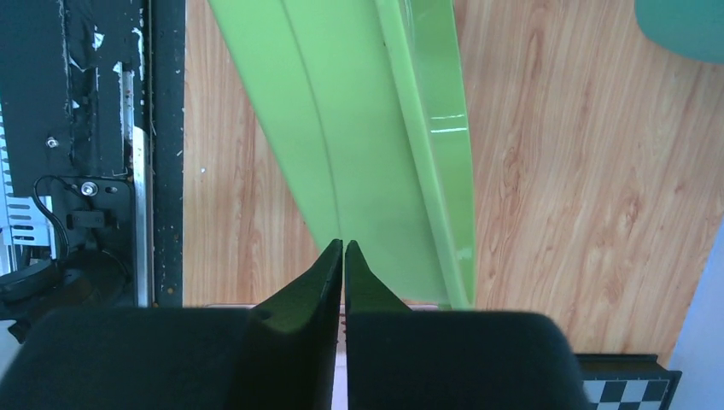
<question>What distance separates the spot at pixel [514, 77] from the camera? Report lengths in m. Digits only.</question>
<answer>0.41</answer>
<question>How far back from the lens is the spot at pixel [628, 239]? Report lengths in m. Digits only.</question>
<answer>0.49</answer>
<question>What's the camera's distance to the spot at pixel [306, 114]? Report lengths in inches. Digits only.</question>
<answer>6</answer>
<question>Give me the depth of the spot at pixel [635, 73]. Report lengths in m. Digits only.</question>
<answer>0.43</answer>
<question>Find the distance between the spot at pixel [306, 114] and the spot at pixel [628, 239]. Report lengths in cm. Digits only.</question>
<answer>52</answer>
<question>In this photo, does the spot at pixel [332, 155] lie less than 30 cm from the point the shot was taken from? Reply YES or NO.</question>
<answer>YES</answer>
